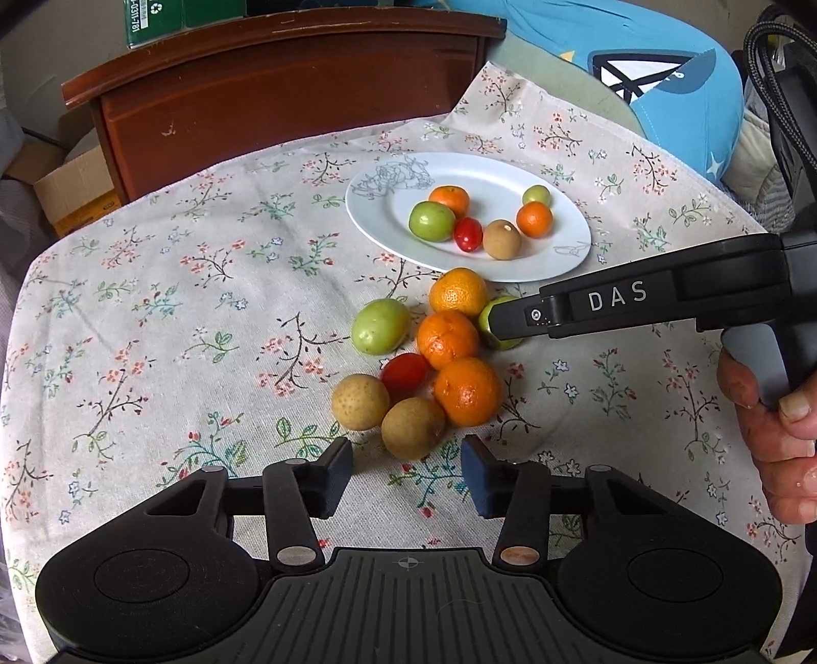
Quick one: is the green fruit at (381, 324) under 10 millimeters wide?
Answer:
no
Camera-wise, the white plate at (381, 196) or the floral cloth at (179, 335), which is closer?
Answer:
the floral cloth
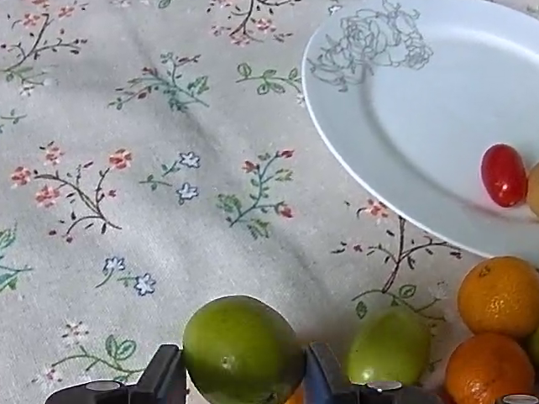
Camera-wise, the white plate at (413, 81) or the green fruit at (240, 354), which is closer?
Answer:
the green fruit
